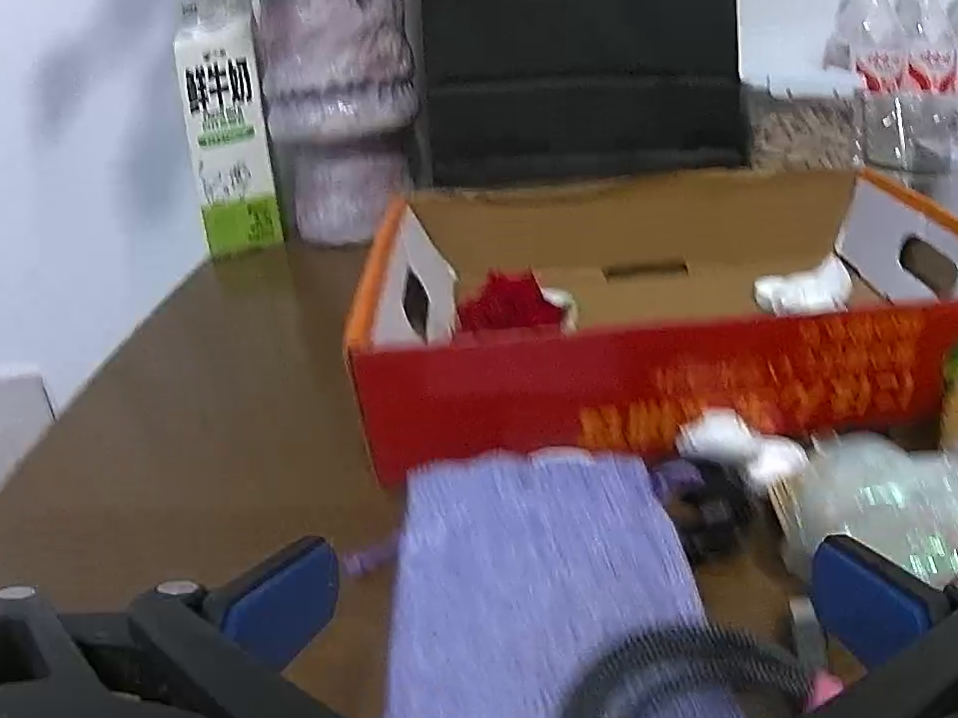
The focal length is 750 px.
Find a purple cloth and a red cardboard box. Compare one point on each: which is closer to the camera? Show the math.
Purple cloth: at (541, 578), depth ≈ 22.3 cm
Red cardboard box: at (682, 389), depth ≈ 30.3 cm
Comparison: 22.3 < 30.3
Closer: purple cloth
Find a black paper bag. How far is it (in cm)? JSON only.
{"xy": [576, 10], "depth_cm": 55.2}
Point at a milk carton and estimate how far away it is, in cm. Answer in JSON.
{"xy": [228, 130], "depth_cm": 58.6}
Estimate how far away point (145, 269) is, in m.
0.74
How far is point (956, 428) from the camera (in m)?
0.27
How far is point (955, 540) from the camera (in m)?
0.21
